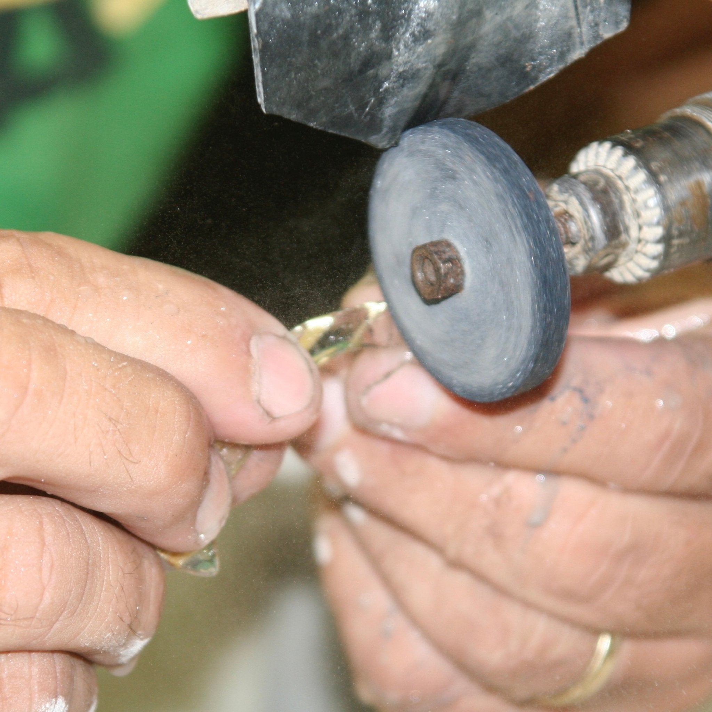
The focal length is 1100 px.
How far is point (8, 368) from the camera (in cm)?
12.6
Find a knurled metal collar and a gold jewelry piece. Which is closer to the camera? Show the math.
Knurled metal collar: pixel (634, 208), depth ~ 13.6 cm
Gold jewelry piece: pixel (320, 349), depth ~ 16.6 cm
Depths: 13.6 < 16.6
Answer: knurled metal collar
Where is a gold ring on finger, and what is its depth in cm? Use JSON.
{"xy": [589, 675], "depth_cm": 18.7}
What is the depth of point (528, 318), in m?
0.127
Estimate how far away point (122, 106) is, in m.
0.185
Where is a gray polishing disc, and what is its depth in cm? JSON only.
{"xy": [491, 258], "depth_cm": 13.0}
